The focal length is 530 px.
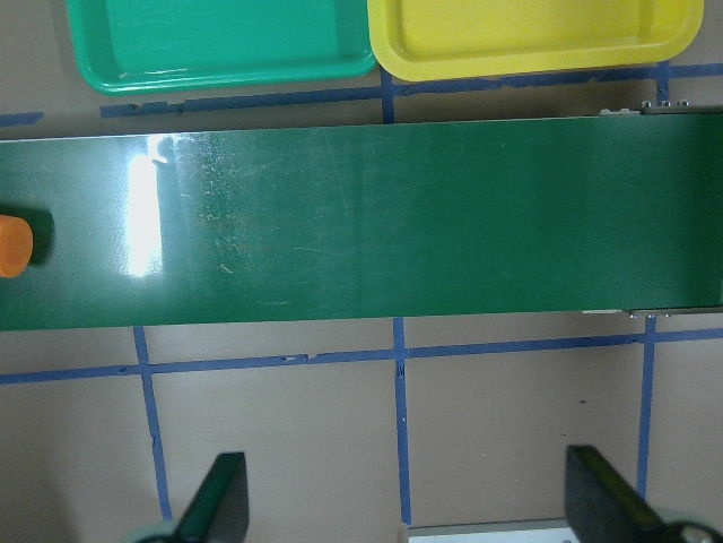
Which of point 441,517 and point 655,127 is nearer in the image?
point 655,127

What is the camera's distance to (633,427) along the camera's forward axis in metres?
0.521

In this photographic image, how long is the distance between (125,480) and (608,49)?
59.6cm

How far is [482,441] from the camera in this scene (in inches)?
20.64

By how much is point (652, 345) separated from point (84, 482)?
1.908 feet

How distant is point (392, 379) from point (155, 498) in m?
0.276

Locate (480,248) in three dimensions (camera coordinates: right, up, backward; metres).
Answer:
(0.091, 0.018, -0.408)

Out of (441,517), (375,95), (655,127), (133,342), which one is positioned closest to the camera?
(655,127)

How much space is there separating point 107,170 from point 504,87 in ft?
1.078

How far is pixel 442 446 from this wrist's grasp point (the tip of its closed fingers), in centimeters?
38.9

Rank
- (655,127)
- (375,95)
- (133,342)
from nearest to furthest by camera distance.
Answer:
1. (655,127)
2. (375,95)
3. (133,342)

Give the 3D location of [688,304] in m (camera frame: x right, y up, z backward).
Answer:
(0.257, -0.026, -0.415)

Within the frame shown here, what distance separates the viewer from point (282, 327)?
1.631 feet

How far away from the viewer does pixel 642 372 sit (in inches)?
19.99

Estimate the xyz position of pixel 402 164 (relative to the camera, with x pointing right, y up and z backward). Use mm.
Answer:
(29, 80, -395)

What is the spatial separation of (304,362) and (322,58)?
27.5 cm

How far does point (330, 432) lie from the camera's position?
0.522 metres

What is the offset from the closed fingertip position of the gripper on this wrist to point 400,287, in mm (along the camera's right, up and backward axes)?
(17, 45, -254)

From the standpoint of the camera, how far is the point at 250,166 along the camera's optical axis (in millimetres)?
397

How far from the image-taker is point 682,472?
1.746ft

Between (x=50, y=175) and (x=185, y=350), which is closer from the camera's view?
(x=50, y=175)

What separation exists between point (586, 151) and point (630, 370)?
0.775ft

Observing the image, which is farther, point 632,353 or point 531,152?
point 632,353

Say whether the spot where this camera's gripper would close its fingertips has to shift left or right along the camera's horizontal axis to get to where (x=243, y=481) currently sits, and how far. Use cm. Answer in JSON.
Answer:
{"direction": "left", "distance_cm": 4.4}

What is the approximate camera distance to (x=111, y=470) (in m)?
0.533

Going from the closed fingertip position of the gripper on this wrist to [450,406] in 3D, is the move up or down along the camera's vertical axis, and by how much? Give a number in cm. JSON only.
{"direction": "down", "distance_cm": 7.5}

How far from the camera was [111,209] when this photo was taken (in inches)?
15.94
